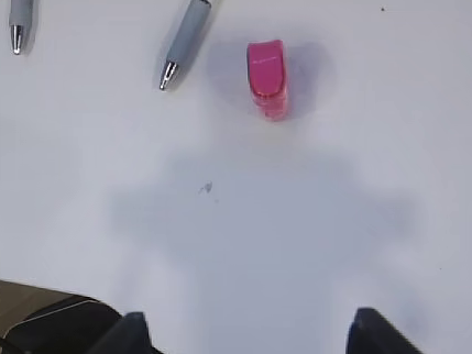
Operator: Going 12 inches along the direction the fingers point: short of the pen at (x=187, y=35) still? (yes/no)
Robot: no
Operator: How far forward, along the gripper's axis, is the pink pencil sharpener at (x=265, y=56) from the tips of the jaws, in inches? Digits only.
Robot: 7.2
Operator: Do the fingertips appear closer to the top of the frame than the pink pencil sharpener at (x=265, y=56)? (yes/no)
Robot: no
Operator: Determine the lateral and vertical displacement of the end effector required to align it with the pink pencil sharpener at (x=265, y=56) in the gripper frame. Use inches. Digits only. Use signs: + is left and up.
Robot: (-0.6, 1.2)
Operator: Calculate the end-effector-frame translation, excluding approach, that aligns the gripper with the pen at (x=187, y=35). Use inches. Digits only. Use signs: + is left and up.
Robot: (1.1, 1.5)
